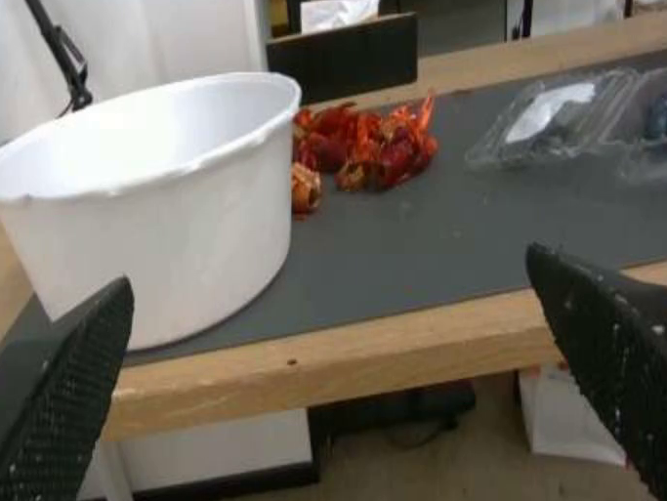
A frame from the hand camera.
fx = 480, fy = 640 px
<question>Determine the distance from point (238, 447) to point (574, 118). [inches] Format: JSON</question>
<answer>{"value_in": 39.2}</answer>
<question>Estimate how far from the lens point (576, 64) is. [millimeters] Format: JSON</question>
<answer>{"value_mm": 706}</answer>
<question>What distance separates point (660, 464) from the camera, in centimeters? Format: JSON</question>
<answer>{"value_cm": 8.6}</answer>
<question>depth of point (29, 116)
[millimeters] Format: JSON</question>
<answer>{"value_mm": 812}</answer>
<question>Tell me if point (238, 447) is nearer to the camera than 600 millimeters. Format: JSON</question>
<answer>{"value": false}</answer>
